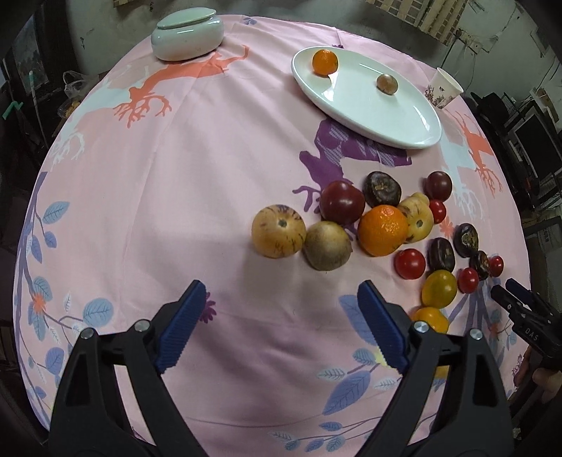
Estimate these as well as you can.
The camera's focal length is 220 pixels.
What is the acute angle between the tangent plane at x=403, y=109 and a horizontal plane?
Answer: 4°
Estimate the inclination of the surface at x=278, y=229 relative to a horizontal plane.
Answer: 1°
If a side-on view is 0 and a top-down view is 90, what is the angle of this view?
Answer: 69°
